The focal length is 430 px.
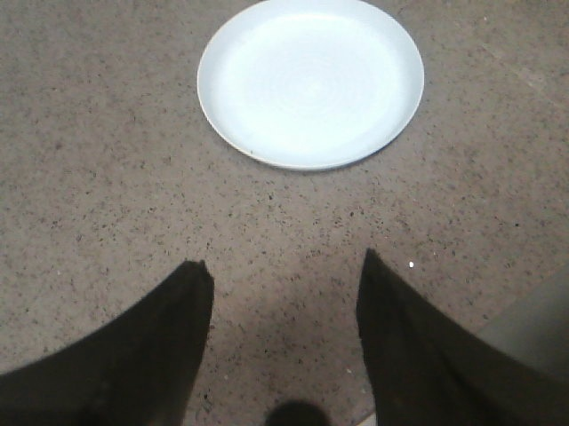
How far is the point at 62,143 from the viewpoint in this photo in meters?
0.361

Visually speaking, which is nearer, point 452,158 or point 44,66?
point 452,158

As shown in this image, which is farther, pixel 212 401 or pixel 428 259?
pixel 428 259

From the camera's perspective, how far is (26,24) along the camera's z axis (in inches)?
16.80

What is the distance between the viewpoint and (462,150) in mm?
338

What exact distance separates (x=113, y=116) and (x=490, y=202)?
0.307 m

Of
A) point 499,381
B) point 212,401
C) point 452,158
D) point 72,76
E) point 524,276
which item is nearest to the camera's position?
point 499,381

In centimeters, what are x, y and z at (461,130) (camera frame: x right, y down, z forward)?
(14.0, -5.0, 34.7)

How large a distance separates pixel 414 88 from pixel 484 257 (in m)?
0.142

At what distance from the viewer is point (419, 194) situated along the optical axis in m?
0.323

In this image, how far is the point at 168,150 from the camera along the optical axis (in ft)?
1.154

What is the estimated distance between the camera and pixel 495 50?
38.1 centimetres

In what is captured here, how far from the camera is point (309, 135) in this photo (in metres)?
0.348

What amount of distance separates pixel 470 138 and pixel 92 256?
29.7 cm

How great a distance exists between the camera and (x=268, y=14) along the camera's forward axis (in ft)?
1.296

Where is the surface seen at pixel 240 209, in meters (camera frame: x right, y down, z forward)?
(-0.033, 0.012, 0.325)

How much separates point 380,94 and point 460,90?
6.7 cm

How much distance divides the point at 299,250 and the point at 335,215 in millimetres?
38

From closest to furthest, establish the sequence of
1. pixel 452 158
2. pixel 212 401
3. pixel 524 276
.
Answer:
pixel 212 401 → pixel 524 276 → pixel 452 158

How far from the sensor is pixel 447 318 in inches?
3.50

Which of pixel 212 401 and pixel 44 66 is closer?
pixel 212 401

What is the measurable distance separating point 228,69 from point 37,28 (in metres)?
0.202

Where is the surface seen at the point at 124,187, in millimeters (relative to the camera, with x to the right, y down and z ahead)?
(-125, -4, 339)
